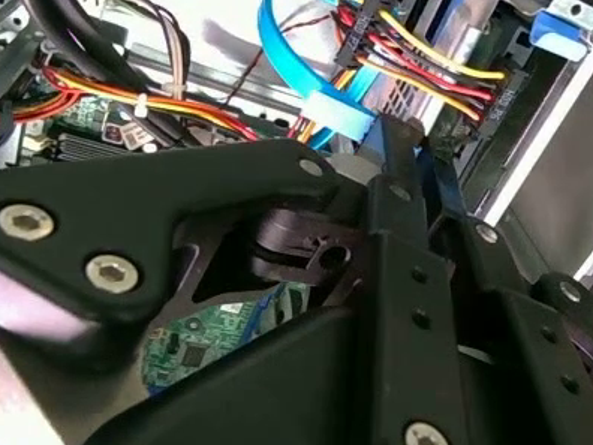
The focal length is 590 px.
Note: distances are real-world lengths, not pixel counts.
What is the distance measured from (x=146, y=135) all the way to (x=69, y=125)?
0.043 meters

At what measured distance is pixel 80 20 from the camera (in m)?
0.205

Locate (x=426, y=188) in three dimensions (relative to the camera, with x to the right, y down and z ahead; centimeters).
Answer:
(3.1, -0.8, 13.9)

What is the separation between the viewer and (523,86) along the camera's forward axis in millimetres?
181

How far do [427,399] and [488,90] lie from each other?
0.132 meters

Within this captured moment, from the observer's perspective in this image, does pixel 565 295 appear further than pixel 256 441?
Yes

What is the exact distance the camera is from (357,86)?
263 mm

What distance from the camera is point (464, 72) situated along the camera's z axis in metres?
0.174

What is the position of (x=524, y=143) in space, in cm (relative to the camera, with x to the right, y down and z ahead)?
(8.0, -2.8, 19.9)

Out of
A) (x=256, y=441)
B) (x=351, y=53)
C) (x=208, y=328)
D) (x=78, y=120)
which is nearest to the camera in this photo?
(x=256, y=441)

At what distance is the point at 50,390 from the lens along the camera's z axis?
6.9cm

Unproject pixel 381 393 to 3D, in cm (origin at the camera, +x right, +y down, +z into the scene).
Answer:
(1.0, 2.0, 6.8)

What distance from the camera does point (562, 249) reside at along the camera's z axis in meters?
0.257

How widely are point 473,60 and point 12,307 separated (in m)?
0.163

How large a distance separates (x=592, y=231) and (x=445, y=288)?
0.592 feet

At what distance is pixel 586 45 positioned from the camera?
166mm

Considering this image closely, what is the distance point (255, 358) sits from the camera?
76mm

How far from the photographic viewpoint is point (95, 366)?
0.238 ft

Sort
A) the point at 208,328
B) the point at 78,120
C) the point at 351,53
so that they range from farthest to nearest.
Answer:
the point at 208,328
the point at 78,120
the point at 351,53

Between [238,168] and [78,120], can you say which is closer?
[238,168]

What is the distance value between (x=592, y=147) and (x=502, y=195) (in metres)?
0.079

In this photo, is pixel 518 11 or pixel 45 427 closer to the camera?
pixel 45 427
